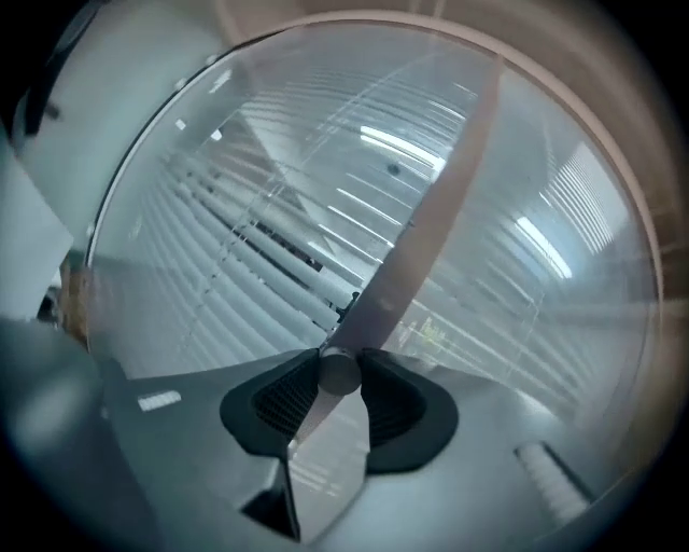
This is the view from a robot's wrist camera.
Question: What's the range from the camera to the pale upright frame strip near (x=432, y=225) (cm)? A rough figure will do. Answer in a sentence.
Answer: I'd say 12 cm.

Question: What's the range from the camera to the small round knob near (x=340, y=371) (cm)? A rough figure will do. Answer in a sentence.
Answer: I'd say 10 cm.

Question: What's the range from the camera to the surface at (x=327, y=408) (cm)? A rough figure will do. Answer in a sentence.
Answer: I'd say 11 cm.

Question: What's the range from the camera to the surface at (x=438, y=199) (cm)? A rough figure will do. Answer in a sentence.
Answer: I'd say 12 cm.

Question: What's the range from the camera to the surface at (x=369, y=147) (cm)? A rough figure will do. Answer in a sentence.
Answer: I'd say 17 cm.

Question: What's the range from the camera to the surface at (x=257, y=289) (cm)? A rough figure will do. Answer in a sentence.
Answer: I'd say 16 cm.

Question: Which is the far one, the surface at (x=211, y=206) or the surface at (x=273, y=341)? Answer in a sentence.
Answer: The more distant is the surface at (x=211, y=206).

